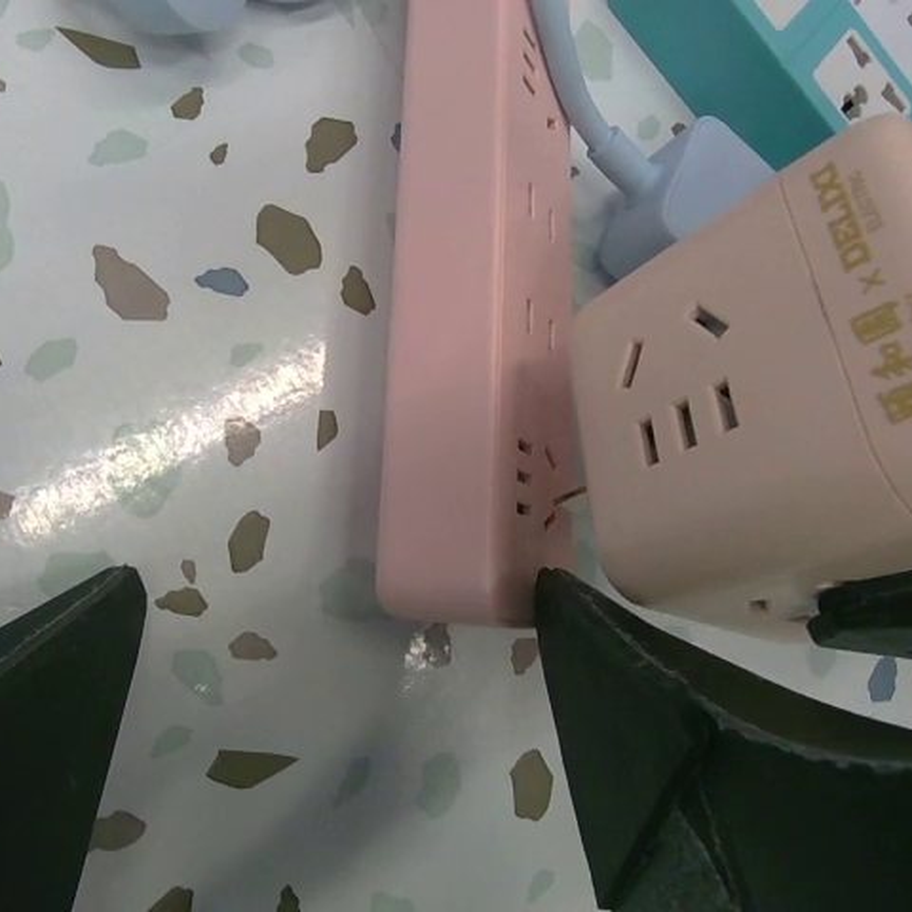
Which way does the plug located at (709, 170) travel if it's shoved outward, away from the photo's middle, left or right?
right

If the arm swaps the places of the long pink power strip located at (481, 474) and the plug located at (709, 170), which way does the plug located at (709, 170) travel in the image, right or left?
left

